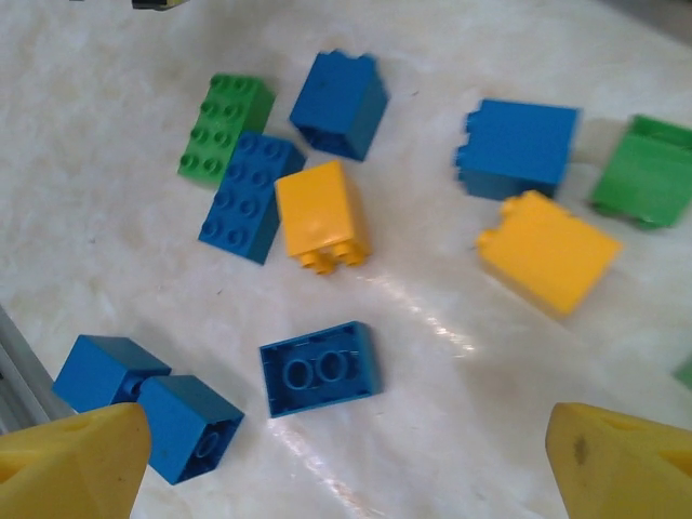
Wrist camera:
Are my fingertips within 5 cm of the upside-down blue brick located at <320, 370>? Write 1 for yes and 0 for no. 0
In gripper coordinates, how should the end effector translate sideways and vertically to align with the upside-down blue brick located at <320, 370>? 1.1 cm to the left, 4.8 cm down
